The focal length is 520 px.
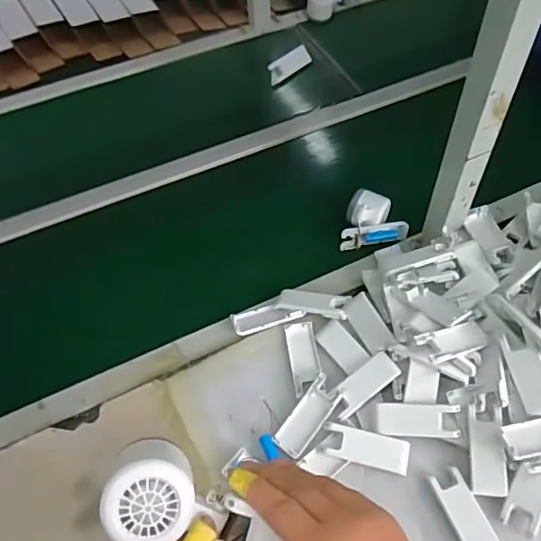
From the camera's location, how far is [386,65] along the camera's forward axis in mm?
1182

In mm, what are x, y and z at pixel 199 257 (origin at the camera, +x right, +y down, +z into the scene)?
(-133, -24, 968)

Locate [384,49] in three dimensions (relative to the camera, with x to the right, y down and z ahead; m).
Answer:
(0.255, -0.494, 1.165)

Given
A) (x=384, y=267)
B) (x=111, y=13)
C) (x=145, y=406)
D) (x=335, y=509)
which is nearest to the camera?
(x=335, y=509)

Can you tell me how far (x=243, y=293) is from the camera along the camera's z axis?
3.222 ft

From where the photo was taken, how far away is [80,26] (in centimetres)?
105.2

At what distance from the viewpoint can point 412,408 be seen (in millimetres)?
628

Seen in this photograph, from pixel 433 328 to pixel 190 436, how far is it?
0.331 meters

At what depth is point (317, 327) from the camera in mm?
709

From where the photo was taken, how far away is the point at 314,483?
0.346 m

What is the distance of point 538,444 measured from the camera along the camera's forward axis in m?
0.570

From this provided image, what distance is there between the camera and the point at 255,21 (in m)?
1.083

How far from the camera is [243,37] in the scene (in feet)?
3.590

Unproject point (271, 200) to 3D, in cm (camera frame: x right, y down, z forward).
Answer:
(0.3, -13.1, 97.6)

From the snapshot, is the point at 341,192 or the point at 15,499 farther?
the point at 341,192

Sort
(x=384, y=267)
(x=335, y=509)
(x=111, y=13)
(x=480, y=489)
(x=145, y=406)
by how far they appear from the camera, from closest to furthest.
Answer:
(x=335, y=509)
(x=480, y=489)
(x=145, y=406)
(x=384, y=267)
(x=111, y=13)

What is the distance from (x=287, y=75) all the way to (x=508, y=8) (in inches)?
23.13

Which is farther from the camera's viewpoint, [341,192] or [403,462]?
[341,192]

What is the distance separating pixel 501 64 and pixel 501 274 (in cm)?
28.9

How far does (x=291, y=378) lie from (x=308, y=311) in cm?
9.9

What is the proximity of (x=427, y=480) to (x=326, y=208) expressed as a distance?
52.1 cm

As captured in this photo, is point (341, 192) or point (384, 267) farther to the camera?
point (341, 192)

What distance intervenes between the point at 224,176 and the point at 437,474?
2.006ft
